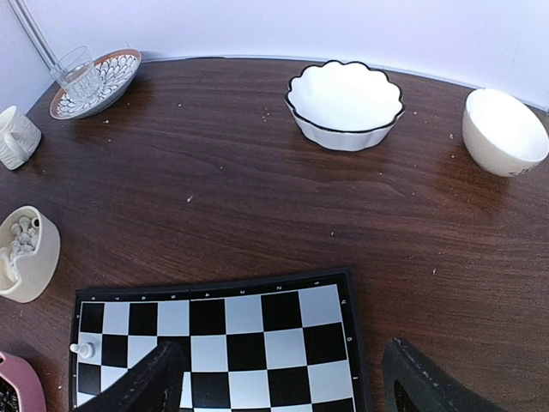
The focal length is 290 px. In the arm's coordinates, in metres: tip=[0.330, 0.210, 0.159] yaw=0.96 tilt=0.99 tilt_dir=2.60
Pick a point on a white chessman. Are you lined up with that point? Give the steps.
White chessman: at (84, 349)
Where the gripper would land, going straight down: (302, 366)
Gap right in the image ≈ -0.206 m
Gap up in the image ≈ -0.004 m
Image right, in the arm's axes = (cos(yaw), sin(yaw)) = (cos(0.96), sin(0.96)) = (0.574, 0.819)
Image up, in the arm's axes = (-sin(yaw), cos(yaw)) = (-0.819, 0.574)
Move = gap right × image right + gap up × image up = -0.206 × (0.574, 0.819) + (-0.004) × (-0.819, 0.574) = (-0.115, -0.171) m
Target = tip + move = (0.330, 0.210) + (-0.115, -0.171) = (0.215, 0.039) m
Length of the move = √((-0.115)² + (-0.171)²) = 0.206 m
Lined up (within 0.02 m)? 0.206 ≥ 0.02, so no
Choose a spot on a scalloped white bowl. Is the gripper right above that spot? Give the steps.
Scalloped white bowl: at (346, 106)
Where the gripper would land, going straight down: (302, 366)
Gap right in the image ≈ 0.071 m
Gap up in the image ≈ 0.293 m
Image right, in the arm's axes = (cos(yaw), sin(yaw)) = (cos(0.96), sin(0.96)) = (0.574, 0.819)
Image up, in the arm's axes = (-sin(yaw), cos(yaw)) = (-0.819, 0.574)
Move = gap right × image right + gap up × image up = 0.071 × (0.574, 0.819) + 0.293 × (-0.819, 0.574) = (-0.199, 0.226) m
Target = tip + move = (0.330, 0.210) + (-0.199, 0.226) = (0.131, 0.436) m
Length of the move = √((-0.199)² + 0.226²) = 0.301 m
Lined up (within 0.02 m)? 0.301 ≥ 0.02, so no
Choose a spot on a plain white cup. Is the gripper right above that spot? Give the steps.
Plain white cup: at (506, 139)
Where the gripper would land, going straight down: (302, 366)
Gap right in the image ≈ 0.281 m
Gap up in the image ≈ 0.221 m
Image right, in the arm's axes = (cos(yaw), sin(yaw)) = (cos(0.96), sin(0.96)) = (0.574, 0.819)
Image up, in the arm's axes = (-sin(yaw), cos(yaw)) = (-0.819, 0.574)
Move = gap right × image right + gap up × image up = 0.281 × (0.574, 0.819) + 0.221 × (-0.819, 0.574) = (-0.020, 0.357) m
Target = tip + move = (0.330, 0.210) + (-0.020, 0.357) = (0.310, 0.567) m
Length of the move = √((-0.020)² + 0.357²) = 0.358 m
Lined up (within 0.02 m)? 0.358 ≥ 0.02, so no
